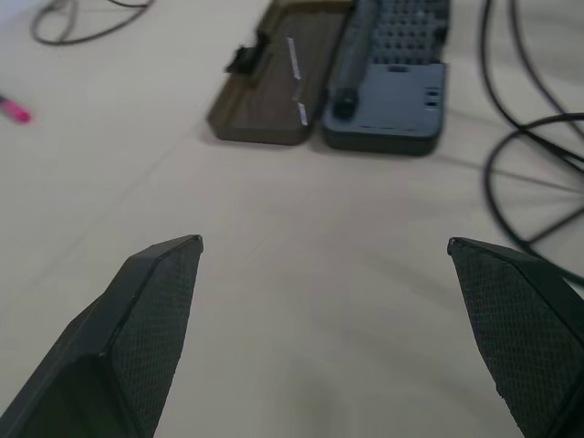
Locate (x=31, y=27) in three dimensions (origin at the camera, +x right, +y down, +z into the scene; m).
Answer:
(-0.328, -0.244, 0.449)

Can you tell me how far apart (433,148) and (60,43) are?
0.43m

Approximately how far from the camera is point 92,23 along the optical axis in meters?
0.42

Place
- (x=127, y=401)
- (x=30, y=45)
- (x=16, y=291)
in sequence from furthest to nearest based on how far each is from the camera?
(x=30, y=45), (x=16, y=291), (x=127, y=401)

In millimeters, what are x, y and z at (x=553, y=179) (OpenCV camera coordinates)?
(152, -24, 207)

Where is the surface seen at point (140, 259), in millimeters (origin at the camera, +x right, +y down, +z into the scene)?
(-32, 8, 76)

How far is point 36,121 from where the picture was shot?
0.33 meters

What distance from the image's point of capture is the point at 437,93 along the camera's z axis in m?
0.24

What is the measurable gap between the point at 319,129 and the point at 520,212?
140 millimetres

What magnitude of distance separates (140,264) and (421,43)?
0.908ft

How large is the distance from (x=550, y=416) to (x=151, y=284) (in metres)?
0.08

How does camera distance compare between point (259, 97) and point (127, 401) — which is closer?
point (127, 401)

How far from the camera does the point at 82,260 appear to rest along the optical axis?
0.774ft

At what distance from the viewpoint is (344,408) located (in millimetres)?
150

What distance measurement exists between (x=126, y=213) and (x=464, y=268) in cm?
22.5

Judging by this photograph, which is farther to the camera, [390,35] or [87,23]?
[87,23]

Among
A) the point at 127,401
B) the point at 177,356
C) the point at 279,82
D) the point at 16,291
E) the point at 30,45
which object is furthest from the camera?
the point at 30,45

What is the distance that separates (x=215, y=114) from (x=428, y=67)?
0.16 metres

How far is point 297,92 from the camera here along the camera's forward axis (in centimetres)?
28.1

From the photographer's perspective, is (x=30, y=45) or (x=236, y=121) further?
(x=30, y=45)

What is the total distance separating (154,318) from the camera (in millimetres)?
70

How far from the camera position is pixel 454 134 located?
23.8 cm

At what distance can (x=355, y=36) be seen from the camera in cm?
27.9
